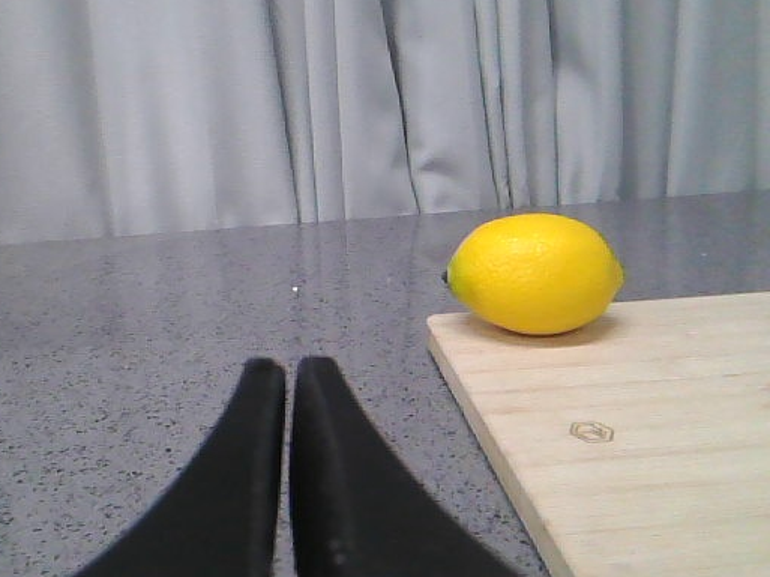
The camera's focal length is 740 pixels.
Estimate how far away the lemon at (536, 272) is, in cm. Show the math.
Real size ≈ 6.6 cm
Opposite edges: (515, 331), (557, 215)
Size in the image = √((557 - 515)² + (331 - 215)²) = 123 px
Depth = focal length × real size / size in the image = 740 × 6.6 / 123 = 39.7 cm
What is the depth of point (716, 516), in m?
0.25
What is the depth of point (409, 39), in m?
0.74
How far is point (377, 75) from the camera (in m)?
0.73
